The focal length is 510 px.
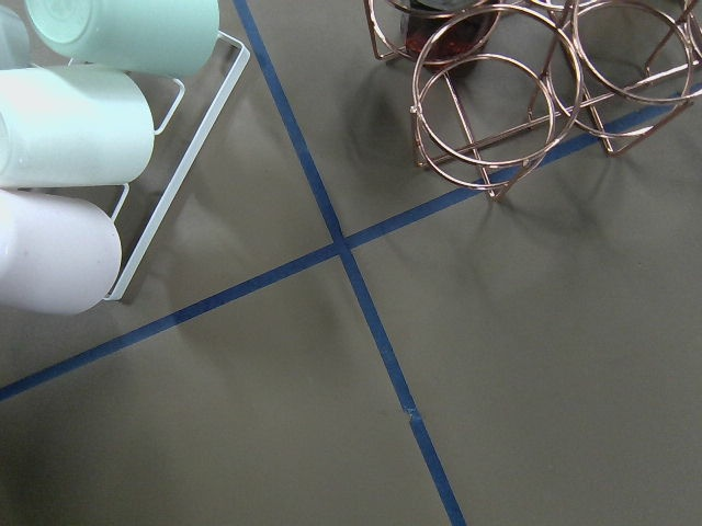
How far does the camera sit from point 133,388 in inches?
15.99

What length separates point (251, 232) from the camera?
39.9 cm

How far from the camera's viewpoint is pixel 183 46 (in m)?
0.309

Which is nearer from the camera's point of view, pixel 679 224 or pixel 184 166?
pixel 679 224

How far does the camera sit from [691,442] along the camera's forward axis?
1.142ft

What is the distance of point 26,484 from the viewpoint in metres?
0.414

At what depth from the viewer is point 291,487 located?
0.384 metres

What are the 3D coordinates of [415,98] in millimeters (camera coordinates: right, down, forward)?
(34, -90, 272)

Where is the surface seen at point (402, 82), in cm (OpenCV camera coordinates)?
(3.8, -14.0, 38.9)

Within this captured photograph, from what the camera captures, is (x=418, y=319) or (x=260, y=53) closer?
(x=418, y=319)

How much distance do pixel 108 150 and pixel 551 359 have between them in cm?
32.1

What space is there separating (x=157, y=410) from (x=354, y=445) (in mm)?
158

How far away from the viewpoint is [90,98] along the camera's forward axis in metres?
0.283

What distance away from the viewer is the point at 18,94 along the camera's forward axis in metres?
0.253

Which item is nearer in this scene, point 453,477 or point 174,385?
point 453,477

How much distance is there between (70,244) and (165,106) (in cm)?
17.3

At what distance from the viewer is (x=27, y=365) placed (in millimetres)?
420

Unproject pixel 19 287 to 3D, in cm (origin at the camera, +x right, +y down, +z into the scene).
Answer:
(-17.6, 1.2, 27.0)

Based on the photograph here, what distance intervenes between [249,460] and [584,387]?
0.252 metres

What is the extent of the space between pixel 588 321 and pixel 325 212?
207 millimetres

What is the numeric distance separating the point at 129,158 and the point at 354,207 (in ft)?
0.524
